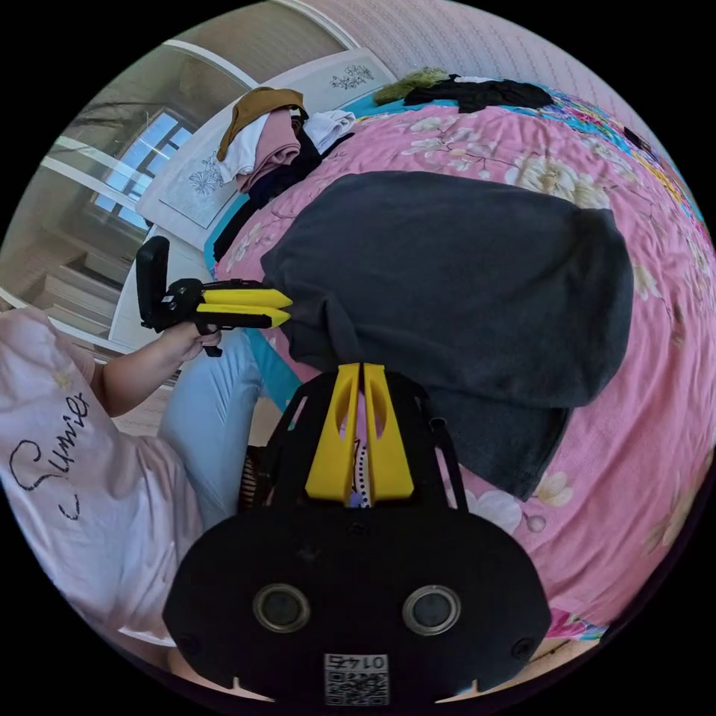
In the depth comparison of the point at 282,340 and the point at 388,361, the closer one is the point at 388,361.
The distance between the lens and the point at 295,291 is 25.3 centimetres.
The real-world distance between the point at 282,340 and the point at 388,361 is approximately 17.2 centimetres.
